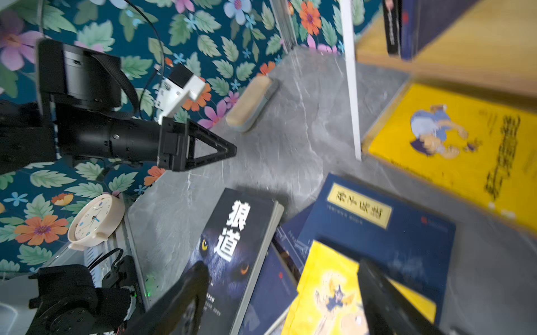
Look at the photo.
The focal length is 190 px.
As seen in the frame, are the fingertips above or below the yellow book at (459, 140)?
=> In the frame, the fingertips are below the yellow book at (459, 140).
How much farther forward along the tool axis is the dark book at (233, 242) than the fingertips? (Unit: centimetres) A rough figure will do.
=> Still 17 centimetres.
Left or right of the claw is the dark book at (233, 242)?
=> Should be left.
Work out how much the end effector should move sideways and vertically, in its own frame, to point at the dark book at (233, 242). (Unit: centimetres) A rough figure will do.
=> The gripper should go 8 centimetres to the left and 18 centimetres down.
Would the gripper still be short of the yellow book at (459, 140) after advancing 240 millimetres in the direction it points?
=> Nope
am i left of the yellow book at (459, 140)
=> Yep
